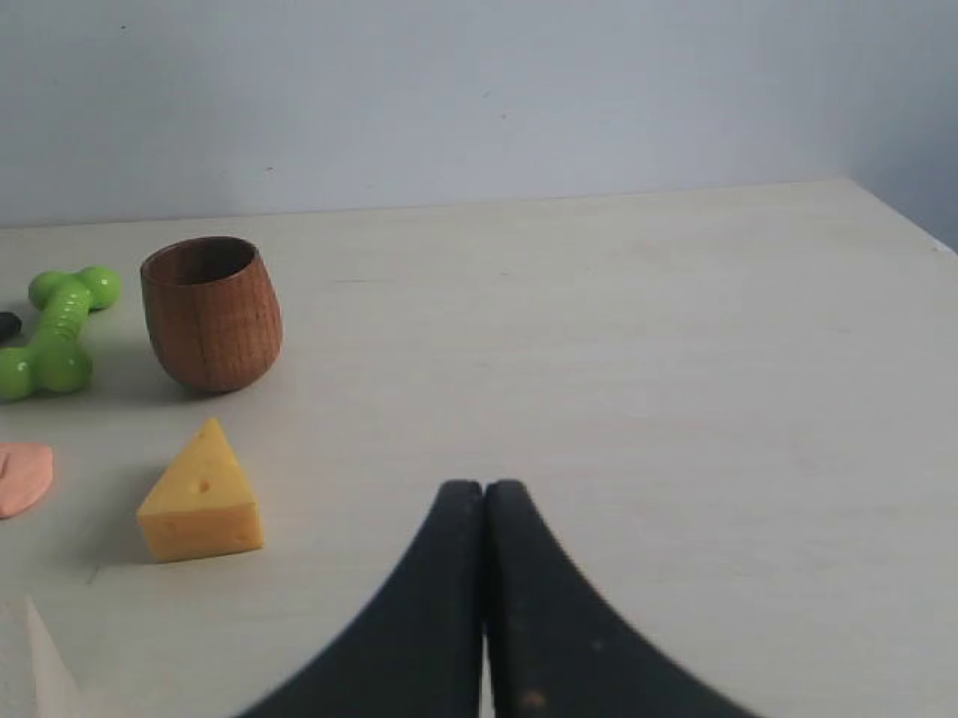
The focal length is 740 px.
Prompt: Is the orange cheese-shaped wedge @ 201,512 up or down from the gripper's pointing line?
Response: down

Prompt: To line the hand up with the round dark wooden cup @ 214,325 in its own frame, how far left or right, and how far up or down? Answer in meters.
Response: left 0.138 m / down 0.062 m

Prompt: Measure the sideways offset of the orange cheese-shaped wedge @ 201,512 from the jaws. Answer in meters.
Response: left 0.115 m

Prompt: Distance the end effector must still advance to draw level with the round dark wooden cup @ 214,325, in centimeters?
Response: 27.2 cm

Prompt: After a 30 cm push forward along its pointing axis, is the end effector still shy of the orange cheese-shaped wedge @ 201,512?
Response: no

